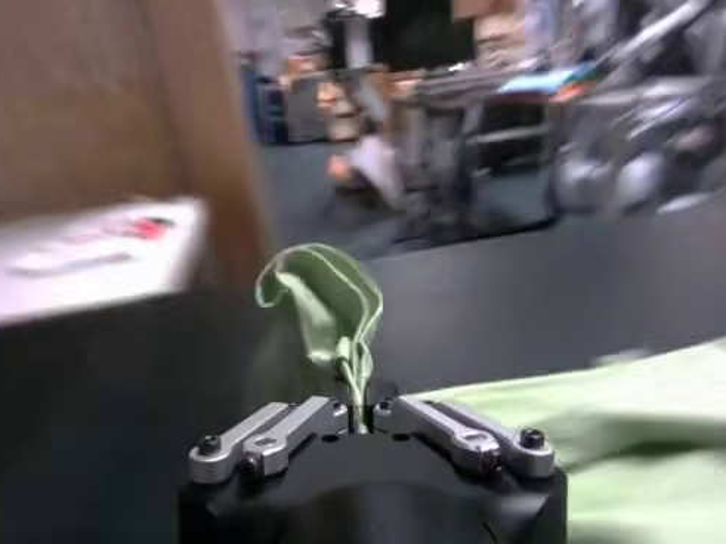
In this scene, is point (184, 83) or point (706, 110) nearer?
point (184, 83)

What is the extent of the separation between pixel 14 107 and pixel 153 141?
32.1 centimetres

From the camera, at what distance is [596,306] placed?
1.550 feet

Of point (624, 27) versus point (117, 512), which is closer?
point (117, 512)

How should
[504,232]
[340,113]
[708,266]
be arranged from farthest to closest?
[340,113], [504,232], [708,266]

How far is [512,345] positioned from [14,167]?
128.5cm

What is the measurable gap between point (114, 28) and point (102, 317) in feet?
3.016

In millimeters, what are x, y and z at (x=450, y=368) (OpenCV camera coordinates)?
(72, 81, 409)

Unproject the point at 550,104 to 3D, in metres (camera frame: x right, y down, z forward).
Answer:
(0.668, -0.597, 1.761)

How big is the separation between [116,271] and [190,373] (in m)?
0.353

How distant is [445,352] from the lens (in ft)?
1.408

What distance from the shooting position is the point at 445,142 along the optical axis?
263.3 cm

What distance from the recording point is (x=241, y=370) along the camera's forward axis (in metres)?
0.435

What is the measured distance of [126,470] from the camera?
1.102ft

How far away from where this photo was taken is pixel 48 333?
53.4 cm

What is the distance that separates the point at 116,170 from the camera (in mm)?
1257

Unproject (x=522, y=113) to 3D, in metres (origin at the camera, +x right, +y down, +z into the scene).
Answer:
(1.242, -1.237, 3.848)

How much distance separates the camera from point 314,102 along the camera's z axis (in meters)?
5.937

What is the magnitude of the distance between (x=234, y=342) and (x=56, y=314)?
0.889ft

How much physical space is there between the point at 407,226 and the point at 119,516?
278.3 centimetres

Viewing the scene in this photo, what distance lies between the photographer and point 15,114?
1.124 m

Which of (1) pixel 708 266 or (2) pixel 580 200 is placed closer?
(1) pixel 708 266

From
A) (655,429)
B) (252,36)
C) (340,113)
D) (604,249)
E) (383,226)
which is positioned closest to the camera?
(655,429)
